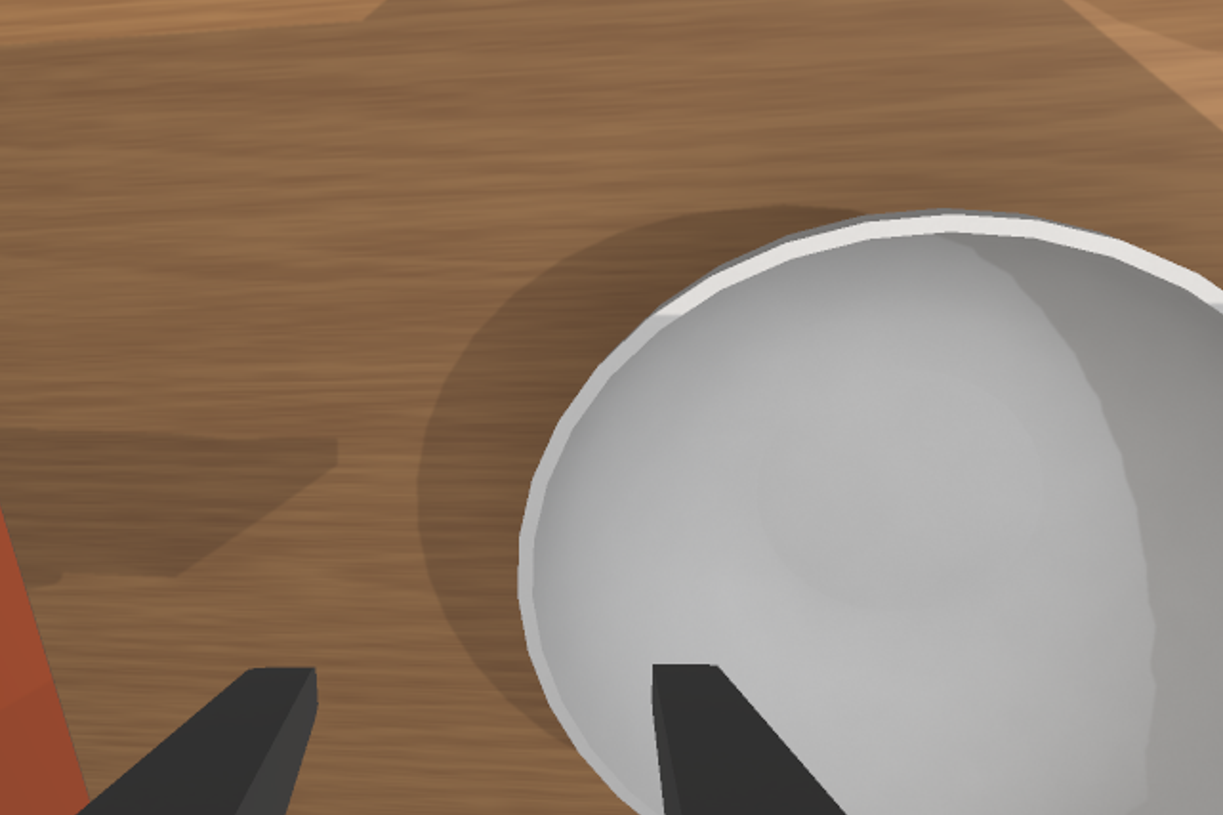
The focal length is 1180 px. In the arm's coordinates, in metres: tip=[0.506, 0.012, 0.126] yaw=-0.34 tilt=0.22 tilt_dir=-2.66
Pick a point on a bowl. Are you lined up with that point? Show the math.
Bowl: at (958, 527)
Spot straight below the gripper: (580, 392)
Gap right in the picture ≈ 0.080 m
Gap up in the picture ≈ -0.049 m
Picture right, in the arm's axes = (cos(yaw), sin(yaw)) = (cos(-0.34), sin(-0.34)) = (0.943, -0.333)
Picture up, in the arm's axes = (-sin(yaw), cos(yaw)) = (0.333, 0.943)
Move = gap right × picture right + gap up × picture up = 0.080 × (0.943, -0.333) + (-0.049) × (0.333, 0.943) = (0.059, -0.073) m
Target = tip + move = (0.506, 0.012) + (0.059, -0.073) = (0.565, -0.061) m
Distance to move = √(0.059² + (-0.073)²) = 0.094 m
Lined up (within 0.02 m)? 0.094 ≥ 0.02, so no
